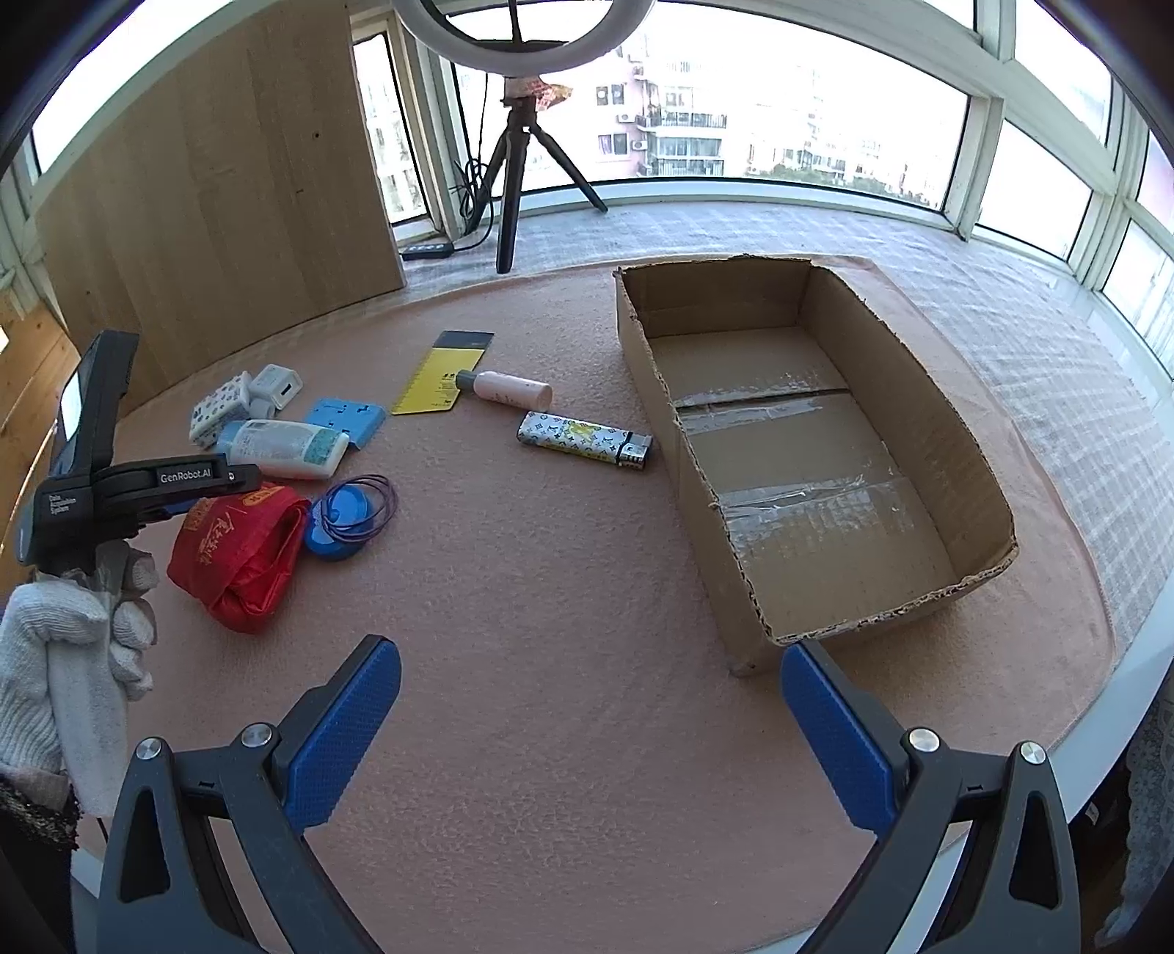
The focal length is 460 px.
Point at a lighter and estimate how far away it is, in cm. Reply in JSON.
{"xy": [585, 439], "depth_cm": 26.9}
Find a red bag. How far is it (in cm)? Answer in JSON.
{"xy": [234, 551], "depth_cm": 20.6}
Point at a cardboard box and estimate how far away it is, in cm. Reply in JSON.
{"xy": [841, 501], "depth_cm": 24.0}
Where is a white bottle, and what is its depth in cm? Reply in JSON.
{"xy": [287, 448], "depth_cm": 27.0}
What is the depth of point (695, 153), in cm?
47.8
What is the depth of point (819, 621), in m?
0.206
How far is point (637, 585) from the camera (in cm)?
22.9
